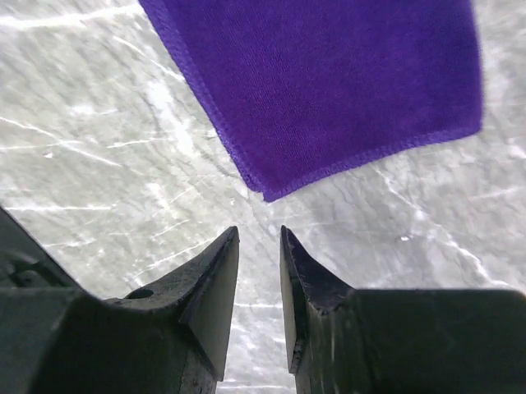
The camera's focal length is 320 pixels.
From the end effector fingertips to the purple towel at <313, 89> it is 9cm.
